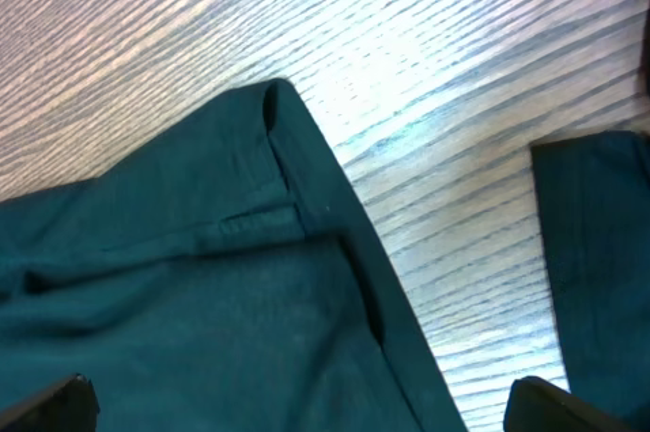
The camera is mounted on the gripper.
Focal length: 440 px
| measured depth of the dark cloth at [638, 199] | 0.186 metres |
| the fabric at [185, 279] side-to-side offset relative to the gripper | left by 0.069 metres |
| the fabric at [185, 279] forward offset from the gripper tips along the approach axis | 0.155 metres |
| the dark cloth at [638, 199] left-right relation to gripper | right |
